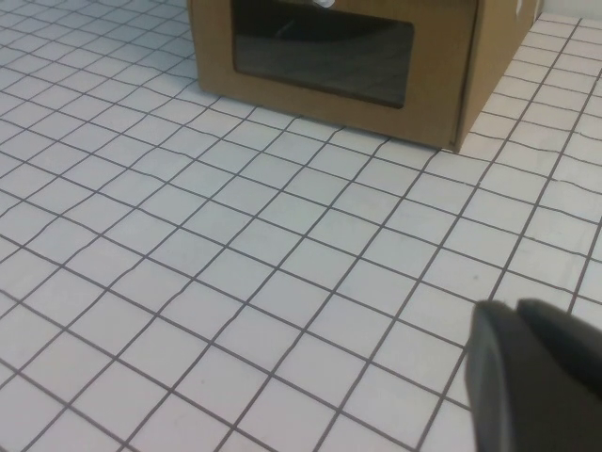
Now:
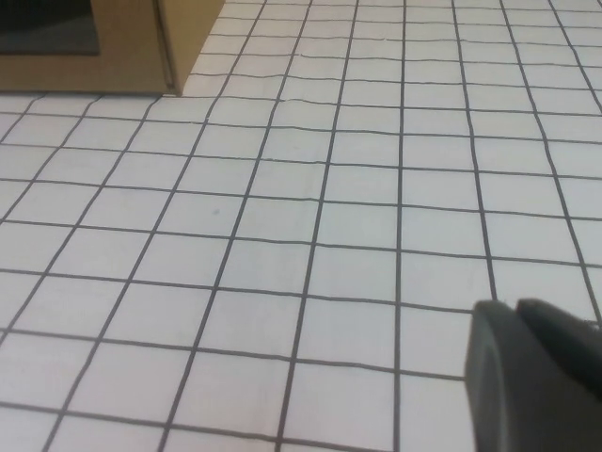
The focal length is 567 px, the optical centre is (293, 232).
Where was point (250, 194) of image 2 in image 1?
[509, 269]
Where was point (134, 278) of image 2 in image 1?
[400, 317]
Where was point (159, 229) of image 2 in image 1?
[424, 279]
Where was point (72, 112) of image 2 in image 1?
[365, 150]
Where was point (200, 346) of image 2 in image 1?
[448, 395]
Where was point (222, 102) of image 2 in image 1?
[495, 168]
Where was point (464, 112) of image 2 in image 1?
out of view
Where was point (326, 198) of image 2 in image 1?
[581, 293]
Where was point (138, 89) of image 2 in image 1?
[423, 141]
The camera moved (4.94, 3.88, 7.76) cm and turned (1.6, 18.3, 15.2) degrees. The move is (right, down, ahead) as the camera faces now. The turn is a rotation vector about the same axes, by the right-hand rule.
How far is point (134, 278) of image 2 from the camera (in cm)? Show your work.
Match in image 1: (400, 317)
Lens distortion: small
Corrected for the turn = (400, 317) rotated by (-1.6, -18.3, -15.2) degrees = (240, 325)
Shift in x = 240 - 134 = 106 px
Pixels from centre = 240 - 293 = -53 px
Depth = (focal length * move right - pixels from centre * move ahead) / shift = (567 * 4.94 - (-53) * 7.76) / 106 = (2800.98 - (-411.28)) / 106 = 3212.26 / 106 = 30.3 cm
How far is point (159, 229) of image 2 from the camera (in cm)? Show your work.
Match in image 1: (424, 279)
Lens distortion: small
Corrected for the turn = (424, 279) rotated by (-1.6, -18.3, -15.2) degrees = (252, 282)
Shift in x = 252 - 159 = 93 px
Pixels from centre = 252 - 293 = -41 px
Depth = (focal length * move right - pixels from centre * move ahead) / shift = (567 * 4.94 - (-41) * 7.76) / 93 = (2800.98 - (-318.16)) / 93 = 3119.14 / 93 = 33.5 cm
